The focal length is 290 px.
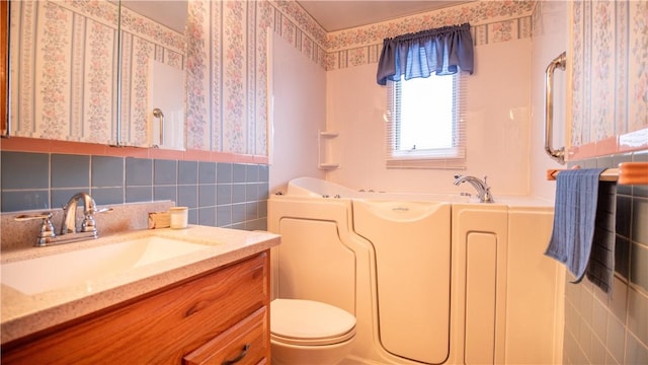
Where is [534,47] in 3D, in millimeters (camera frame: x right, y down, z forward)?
(1558, -1003, 2178)

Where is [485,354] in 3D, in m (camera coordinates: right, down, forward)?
(0.81, 0.86, 1.48)

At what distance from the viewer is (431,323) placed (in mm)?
1575

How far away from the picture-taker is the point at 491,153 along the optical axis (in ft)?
7.76

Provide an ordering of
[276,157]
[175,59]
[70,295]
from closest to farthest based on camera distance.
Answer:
[70,295], [175,59], [276,157]

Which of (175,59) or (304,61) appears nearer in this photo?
(175,59)

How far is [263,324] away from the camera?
1.00m

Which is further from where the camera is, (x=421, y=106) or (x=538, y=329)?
(x=421, y=106)

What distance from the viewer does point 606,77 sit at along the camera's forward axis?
39.5 inches

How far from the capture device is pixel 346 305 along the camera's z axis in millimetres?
1747

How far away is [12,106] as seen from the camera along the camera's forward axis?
0.86m

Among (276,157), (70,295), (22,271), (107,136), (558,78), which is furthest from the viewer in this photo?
(276,157)

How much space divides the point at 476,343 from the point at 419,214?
695 millimetres

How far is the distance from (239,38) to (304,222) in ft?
3.92

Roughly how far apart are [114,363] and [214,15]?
161 cm

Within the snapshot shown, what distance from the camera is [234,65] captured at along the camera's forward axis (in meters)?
1.73

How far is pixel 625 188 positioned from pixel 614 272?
0.81 feet

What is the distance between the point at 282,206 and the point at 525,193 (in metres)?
1.85

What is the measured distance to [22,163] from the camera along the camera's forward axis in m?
0.88

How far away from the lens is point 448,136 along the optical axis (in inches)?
99.0

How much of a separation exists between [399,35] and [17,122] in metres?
2.57

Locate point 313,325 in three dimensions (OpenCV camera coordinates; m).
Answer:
(-0.05, 0.65, 1.32)

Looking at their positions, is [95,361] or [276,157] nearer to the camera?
[95,361]
